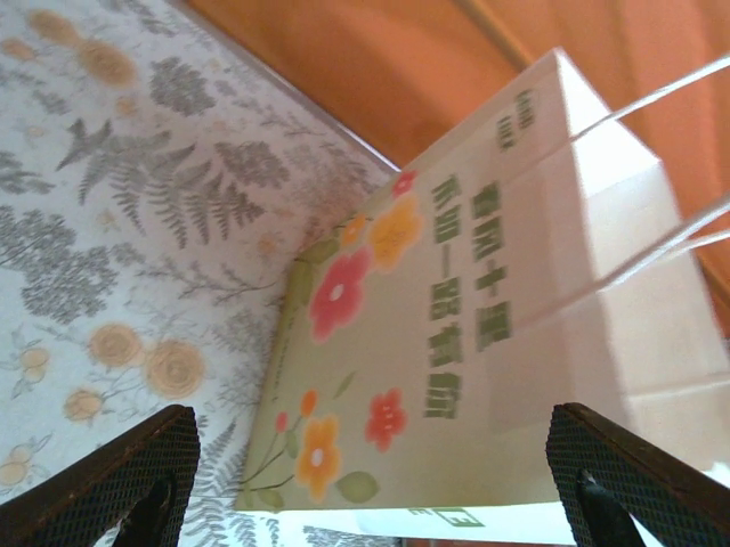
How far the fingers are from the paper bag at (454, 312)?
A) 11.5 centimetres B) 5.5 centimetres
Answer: A) 11.5 centimetres
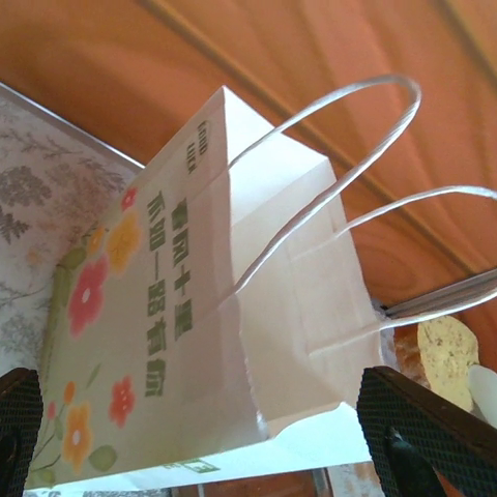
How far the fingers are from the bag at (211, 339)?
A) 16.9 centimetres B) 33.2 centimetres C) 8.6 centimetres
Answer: C) 8.6 centimetres
